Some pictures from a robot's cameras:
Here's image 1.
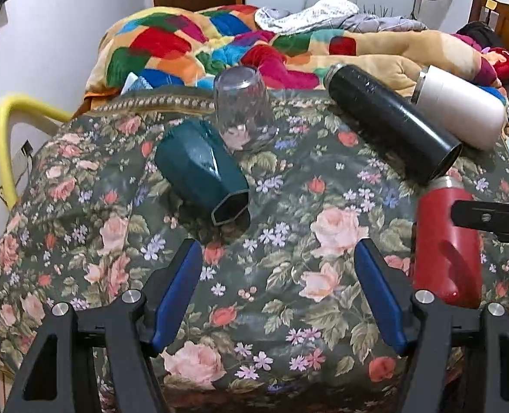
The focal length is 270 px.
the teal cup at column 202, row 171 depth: 8 inches.
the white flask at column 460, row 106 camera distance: 9 inches.
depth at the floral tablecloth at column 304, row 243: 9 inches.
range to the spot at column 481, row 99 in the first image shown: 9 inches.
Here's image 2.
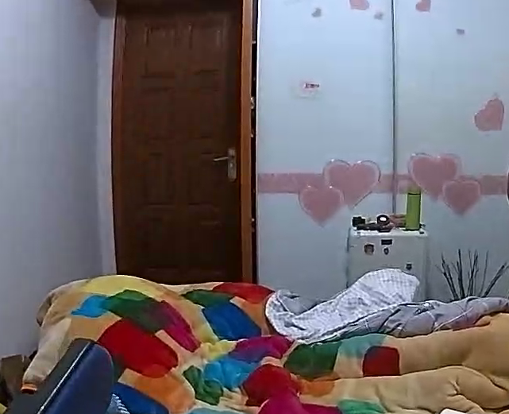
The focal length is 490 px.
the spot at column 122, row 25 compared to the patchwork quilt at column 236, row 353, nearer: The patchwork quilt at column 236, row 353.
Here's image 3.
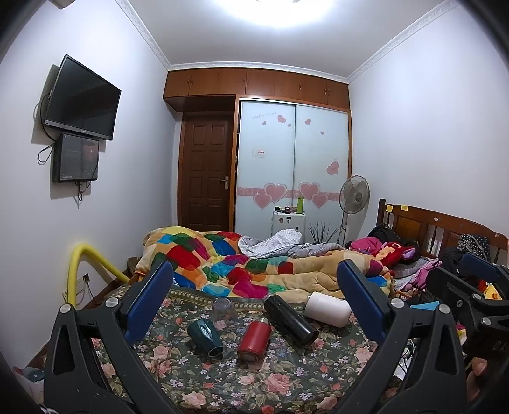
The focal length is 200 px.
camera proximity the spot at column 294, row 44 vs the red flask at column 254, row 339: The red flask at column 254, row 339.
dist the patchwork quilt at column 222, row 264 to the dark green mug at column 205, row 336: 25 inches.
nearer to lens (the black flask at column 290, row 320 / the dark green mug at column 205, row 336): The dark green mug.
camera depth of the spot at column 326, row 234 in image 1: 9 inches.
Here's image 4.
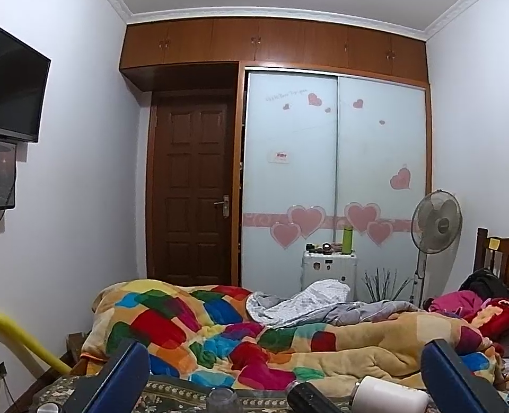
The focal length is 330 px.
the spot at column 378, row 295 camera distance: 89 inches.
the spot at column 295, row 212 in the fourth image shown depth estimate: 92 inches.
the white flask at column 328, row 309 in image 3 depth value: 18 inches.
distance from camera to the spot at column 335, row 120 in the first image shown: 12 inches.
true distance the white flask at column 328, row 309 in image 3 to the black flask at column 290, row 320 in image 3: 4 inches.
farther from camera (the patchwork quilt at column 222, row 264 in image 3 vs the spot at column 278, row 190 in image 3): The spot at column 278, row 190 in image 3.
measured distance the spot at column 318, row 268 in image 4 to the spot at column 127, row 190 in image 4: 69 inches.
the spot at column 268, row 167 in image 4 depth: 92 inches.
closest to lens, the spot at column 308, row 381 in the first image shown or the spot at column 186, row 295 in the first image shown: The spot at column 186, row 295 in the first image shown.
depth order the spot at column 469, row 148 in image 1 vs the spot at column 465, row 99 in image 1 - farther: The spot at column 469, row 148 in image 1.
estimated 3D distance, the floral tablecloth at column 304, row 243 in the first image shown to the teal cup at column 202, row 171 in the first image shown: 4 inches.
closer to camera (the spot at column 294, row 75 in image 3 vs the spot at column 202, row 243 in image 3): The spot at column 202, row 243 in image 3.
